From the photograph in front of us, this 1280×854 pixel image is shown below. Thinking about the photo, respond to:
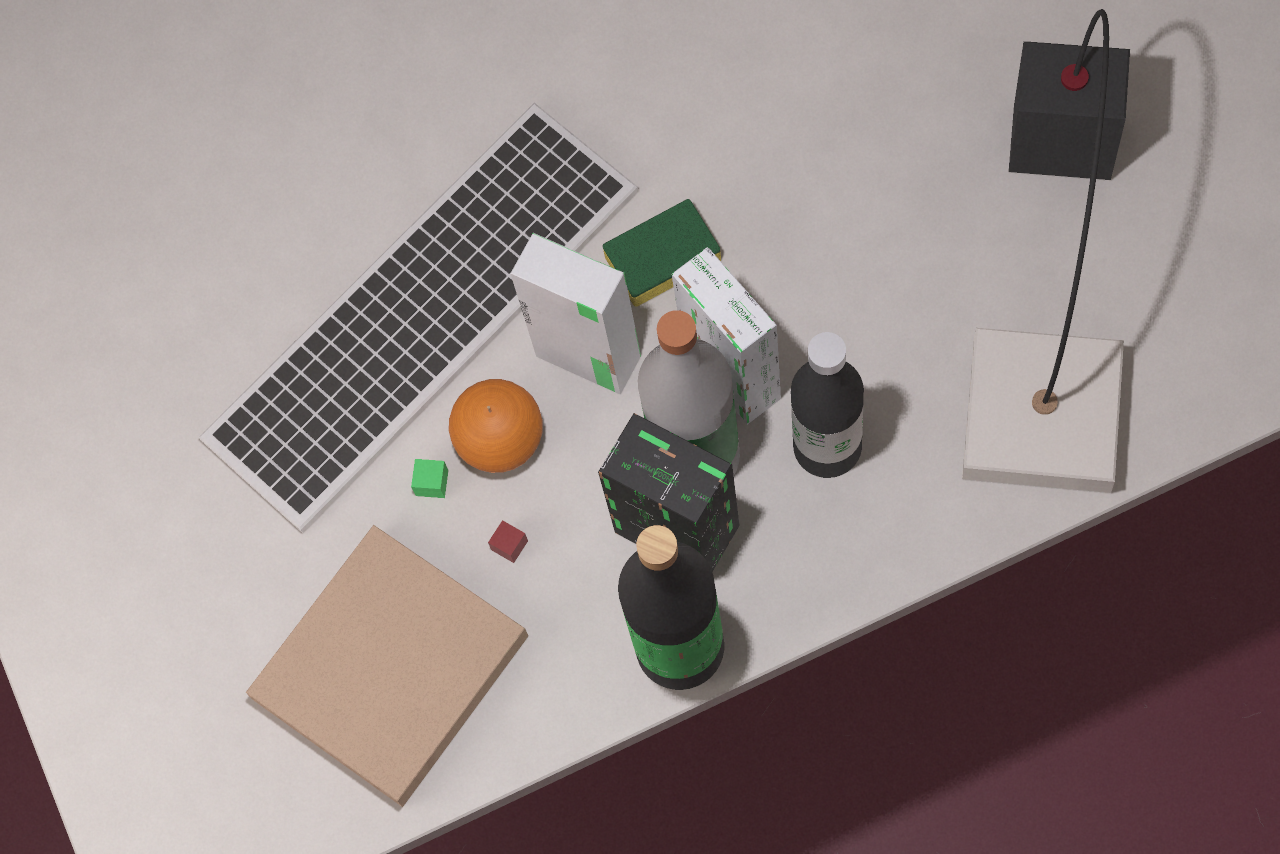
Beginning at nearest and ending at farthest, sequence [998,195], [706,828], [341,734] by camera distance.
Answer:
[341,734] < [998,195] < [706,828]

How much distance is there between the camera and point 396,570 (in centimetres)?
215.5

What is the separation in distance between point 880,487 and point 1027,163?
0.33 meters

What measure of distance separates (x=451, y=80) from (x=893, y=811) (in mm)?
934

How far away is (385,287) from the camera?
2.26 meters

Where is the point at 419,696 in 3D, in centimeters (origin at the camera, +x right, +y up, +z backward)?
(-18.6, -22.7, -211.6)

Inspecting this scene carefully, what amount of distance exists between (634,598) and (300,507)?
389 mm

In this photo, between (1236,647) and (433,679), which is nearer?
(433,679)

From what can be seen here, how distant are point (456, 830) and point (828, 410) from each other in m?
0.90

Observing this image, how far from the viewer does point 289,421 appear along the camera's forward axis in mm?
2223

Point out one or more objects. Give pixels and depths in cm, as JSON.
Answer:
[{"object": "bottle", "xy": [690, 388], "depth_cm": 198.1}, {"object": "box", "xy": [388, 665], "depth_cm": 212.7}]

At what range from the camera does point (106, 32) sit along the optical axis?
238.3 cm

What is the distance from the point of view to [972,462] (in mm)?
2143

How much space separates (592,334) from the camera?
6.903 ft

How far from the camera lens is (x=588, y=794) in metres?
2.73

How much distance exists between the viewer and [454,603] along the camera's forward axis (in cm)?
214.1

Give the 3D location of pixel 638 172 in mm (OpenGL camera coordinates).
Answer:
(-1, 232, -2294)

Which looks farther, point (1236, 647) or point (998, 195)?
point (1236, 647)
